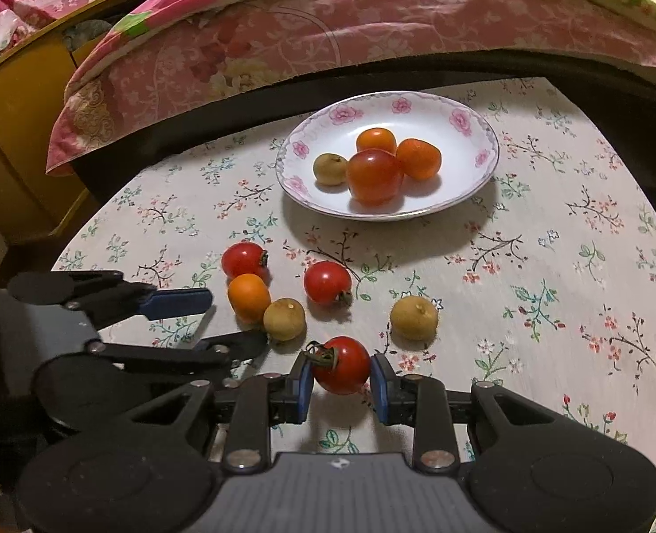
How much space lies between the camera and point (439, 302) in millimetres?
194

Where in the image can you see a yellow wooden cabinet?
[13,123]

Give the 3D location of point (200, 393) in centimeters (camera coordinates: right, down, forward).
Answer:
(-3.5, 3.4, 8.1)

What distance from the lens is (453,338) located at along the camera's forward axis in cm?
17.9

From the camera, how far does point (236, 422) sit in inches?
2.66

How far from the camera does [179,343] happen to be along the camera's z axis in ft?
0.721

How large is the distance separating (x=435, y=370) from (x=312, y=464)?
0.440ft

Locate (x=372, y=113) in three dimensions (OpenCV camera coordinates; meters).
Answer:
(0.043, -0.154, 0.306)

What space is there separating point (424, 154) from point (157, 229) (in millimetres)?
262

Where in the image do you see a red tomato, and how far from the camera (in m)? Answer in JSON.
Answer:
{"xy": [341, 365], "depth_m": 0.129}

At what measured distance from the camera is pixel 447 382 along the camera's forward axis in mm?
165

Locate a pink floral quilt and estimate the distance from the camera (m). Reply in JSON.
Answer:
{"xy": [293, 34], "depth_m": 0.291}

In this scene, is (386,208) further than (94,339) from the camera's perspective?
Yes

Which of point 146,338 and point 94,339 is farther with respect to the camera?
point 146,338

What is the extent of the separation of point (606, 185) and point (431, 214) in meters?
0.176

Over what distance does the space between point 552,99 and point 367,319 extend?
0.324 metres

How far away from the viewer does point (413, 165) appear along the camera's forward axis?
0.230 meters

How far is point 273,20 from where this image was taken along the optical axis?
0.929 feet

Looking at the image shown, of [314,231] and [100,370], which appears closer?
[100,370]

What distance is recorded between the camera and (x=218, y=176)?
1.106 feet
